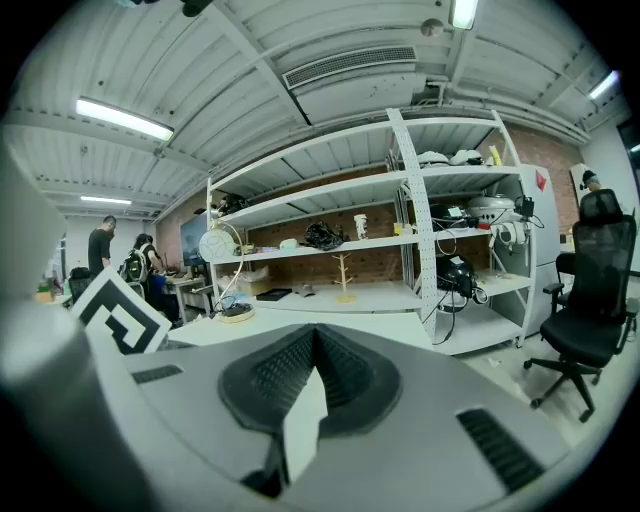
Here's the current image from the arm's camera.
So how far is the point at column 247, row 140 from the point at column 291, row 233 in feet? Roughly is fine.
Answer: 6
In terms of distance to the camera, which is greater: the point at column 350, row 118 or the point at column 257, row 236?
Answer: point at column 257, row 236
What is the depth value of the point at column 197, row 261 in feet? Roughly is fine.
Answer: 6
What distance separates the point at column 291, row 233 from the camera in feet? Roughly is fine.
Answer: 6
Looking at this photo, what's the depth of the point at column 295, row 305 in feet? Roughly is fine.
Answer: 4
Which of the point at column 201, row 195 or the point at column 247, row 140 is the shorter distance from the camera?
Answer: point at column 247, row 140
